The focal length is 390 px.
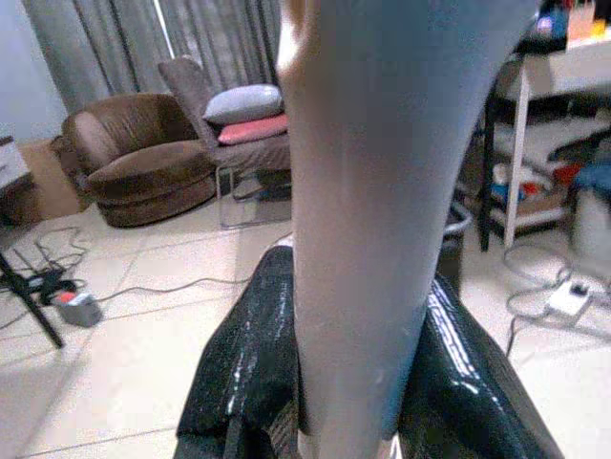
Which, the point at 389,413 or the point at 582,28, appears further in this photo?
the point at 582,28

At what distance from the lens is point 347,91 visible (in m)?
0.045

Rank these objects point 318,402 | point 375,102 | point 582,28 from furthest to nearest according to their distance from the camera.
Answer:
point 582,28 > point 318,402 > point 375,102

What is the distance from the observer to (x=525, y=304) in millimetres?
1087

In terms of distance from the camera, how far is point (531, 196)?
1.310 m

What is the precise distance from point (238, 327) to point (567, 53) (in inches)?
53.75

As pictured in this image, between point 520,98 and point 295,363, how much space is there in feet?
4.226

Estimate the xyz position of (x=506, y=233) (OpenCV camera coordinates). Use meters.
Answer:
(0.659, 0.011, 1.285)

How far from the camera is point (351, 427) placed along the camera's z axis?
0.066m

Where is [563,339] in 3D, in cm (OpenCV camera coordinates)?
(64.5, 27.6, 97.3)

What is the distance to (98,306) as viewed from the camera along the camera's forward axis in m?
1.358

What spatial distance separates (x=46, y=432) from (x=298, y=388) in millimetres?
1237

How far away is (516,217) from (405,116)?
1.411 meters

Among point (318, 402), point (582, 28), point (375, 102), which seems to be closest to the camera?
point (375, 102)

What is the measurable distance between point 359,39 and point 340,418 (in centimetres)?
5.7

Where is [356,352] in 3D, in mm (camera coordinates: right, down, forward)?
(7, 18, 57)

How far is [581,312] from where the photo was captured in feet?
3.348

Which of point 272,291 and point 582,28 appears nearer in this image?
point 272,291

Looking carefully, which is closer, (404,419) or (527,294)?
(404,419)

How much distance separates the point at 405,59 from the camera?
4.3cm

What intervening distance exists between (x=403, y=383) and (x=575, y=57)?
1371 millimetres

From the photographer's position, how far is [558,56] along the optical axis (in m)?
1.086

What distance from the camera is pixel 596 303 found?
41.30 inches
